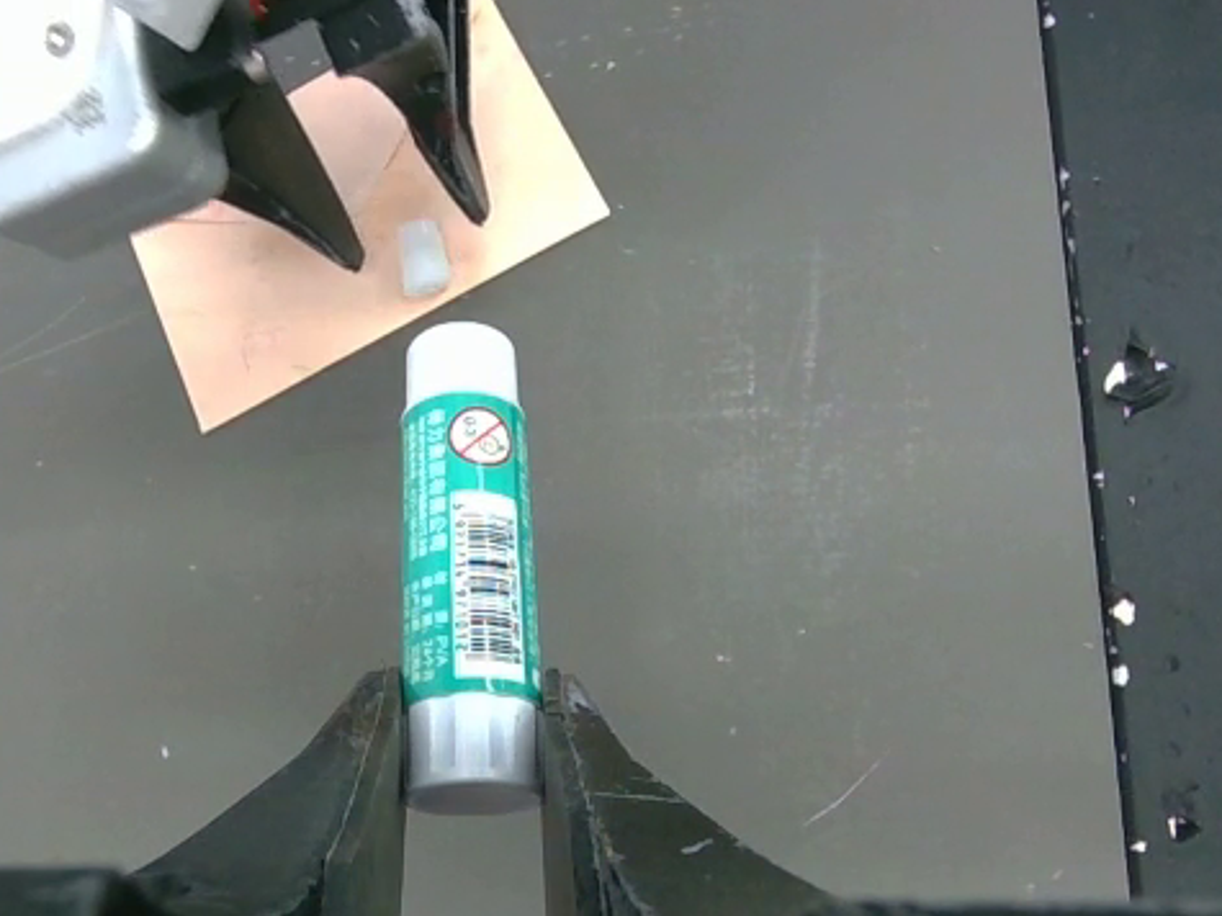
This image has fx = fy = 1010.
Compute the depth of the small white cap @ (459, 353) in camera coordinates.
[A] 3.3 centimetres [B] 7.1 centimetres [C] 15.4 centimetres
C
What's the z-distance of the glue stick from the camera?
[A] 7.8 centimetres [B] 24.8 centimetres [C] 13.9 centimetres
C
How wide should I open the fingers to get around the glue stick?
1.9 centimetres
